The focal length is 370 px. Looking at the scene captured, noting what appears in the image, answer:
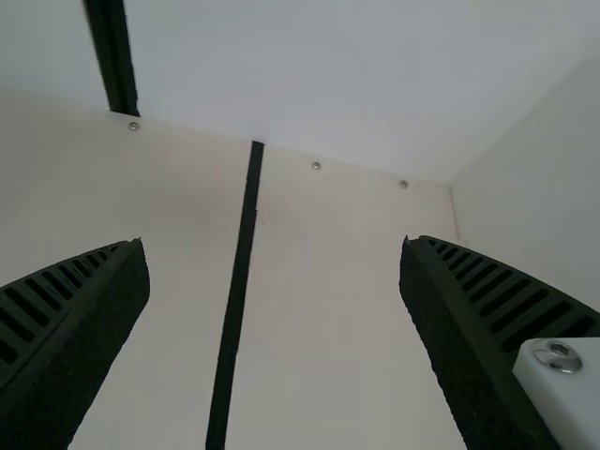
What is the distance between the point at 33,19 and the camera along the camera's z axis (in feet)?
1.277

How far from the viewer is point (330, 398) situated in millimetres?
393

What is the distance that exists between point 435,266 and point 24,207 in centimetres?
46.2

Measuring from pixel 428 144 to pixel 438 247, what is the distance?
18.16 inches

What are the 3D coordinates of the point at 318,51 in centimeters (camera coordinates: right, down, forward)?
(2.0, -19.3, 40.9)

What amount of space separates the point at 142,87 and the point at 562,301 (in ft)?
1.634

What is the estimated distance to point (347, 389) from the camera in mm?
403

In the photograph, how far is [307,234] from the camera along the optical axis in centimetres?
48.3

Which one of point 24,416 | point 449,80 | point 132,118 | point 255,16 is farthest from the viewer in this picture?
point 132,118

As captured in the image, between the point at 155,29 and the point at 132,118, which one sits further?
the point at 132,118

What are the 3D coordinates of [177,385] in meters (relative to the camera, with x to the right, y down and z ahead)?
(-0.121, 0.159, 0.361)

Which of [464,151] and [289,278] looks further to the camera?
[464,151]

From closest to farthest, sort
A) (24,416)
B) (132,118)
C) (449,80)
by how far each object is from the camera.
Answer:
(24,416) < (449,80) < (132,118)

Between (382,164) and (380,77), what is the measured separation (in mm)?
157

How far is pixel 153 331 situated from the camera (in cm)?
37.9

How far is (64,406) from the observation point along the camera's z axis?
70 mm

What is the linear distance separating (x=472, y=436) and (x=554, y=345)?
23 mm

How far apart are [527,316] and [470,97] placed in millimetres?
447

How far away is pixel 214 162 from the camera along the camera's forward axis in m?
0.498

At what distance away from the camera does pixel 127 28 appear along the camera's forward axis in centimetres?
39.4

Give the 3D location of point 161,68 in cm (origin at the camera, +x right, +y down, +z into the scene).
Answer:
(-16.6, -18.6, 43.6)

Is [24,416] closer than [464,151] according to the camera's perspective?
Yes

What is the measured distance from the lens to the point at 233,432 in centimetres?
35.4
